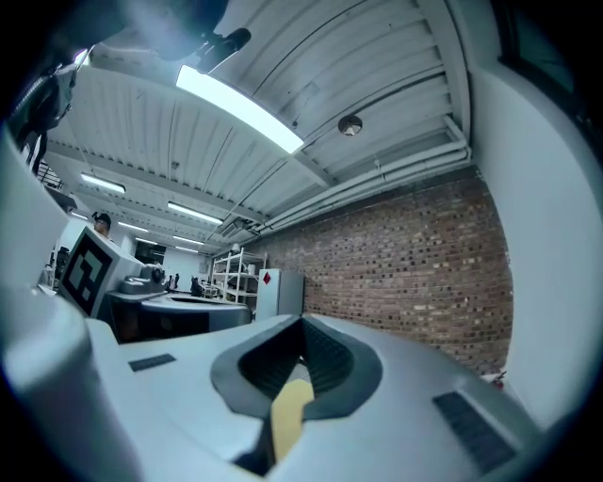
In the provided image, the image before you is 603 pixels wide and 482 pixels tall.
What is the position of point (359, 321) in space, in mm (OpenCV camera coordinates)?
(657, 936, 1501)

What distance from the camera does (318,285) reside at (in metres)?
2.040

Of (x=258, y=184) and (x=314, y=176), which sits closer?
(x=314, y=176)

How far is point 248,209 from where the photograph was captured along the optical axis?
9.237 ft

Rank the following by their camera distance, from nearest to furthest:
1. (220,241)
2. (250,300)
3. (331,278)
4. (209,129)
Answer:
(209,129)
(331,278)
(250,300)
(220,241)

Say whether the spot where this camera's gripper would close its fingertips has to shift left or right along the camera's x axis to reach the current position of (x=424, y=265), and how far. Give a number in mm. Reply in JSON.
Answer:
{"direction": "right", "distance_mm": 1222}

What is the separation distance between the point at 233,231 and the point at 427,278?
377.9cm

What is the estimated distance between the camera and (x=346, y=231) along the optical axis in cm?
193.8

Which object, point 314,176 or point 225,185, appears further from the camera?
point 225,185

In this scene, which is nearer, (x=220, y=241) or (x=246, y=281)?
(x=246, y=281)

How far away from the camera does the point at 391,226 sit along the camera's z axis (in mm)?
1507

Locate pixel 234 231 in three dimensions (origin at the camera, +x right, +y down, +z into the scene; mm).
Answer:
(-1753, -293, 3348)

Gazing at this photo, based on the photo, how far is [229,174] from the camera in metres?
1.882

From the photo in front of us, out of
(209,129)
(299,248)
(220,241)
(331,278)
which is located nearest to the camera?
(209,129)

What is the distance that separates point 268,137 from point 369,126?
3.362ft

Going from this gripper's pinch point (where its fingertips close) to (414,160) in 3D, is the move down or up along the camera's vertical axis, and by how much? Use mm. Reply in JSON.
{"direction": "up", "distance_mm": 856}

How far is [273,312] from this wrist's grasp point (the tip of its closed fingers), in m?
1.879

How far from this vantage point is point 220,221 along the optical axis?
260.5cm

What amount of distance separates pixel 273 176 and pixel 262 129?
1.015m

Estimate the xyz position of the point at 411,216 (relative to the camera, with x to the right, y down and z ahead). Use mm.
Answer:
(1202, -301, 1361)

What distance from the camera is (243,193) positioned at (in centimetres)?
234.1

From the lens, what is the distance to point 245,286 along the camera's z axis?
3408 millimetres

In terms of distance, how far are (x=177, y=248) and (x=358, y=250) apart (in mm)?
5391

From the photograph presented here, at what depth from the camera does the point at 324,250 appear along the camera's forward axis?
6.968 ft

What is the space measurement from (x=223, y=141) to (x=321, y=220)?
178.4cm

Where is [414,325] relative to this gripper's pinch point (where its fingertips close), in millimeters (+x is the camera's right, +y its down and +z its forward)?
(1104, 771, 982)

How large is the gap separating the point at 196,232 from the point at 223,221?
195.4 centimetres
